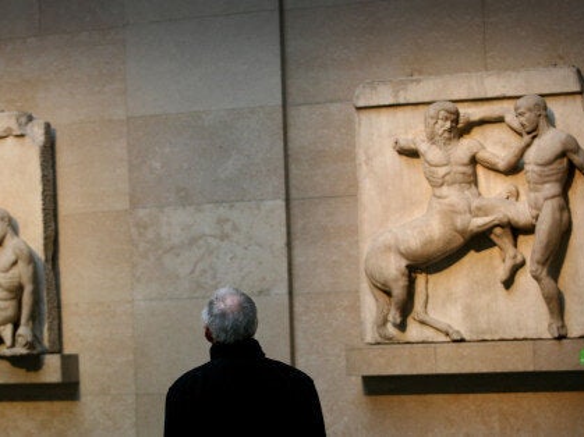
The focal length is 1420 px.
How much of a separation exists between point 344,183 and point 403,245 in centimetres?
80

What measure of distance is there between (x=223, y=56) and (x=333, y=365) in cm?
217

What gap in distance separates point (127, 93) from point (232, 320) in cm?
462

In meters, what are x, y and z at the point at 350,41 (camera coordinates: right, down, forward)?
(0.38, -1.17, 9.31)

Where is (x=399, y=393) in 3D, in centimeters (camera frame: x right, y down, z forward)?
(68, 111, 899)

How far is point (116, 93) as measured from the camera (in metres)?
9.65

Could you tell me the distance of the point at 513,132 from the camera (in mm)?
8679

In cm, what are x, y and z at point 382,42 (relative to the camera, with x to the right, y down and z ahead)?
(59, -115, 923)

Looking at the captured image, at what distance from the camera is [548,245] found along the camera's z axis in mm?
8450

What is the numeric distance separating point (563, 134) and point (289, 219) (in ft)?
6.19

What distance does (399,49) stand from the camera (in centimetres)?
920

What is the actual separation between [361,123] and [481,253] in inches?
43.8

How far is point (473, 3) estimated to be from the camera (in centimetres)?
912

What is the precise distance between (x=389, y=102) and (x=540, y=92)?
0.92 m

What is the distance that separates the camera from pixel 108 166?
9.62 meters

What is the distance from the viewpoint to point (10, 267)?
30.3 feet

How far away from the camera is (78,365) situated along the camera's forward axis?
957cm

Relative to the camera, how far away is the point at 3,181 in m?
9.55
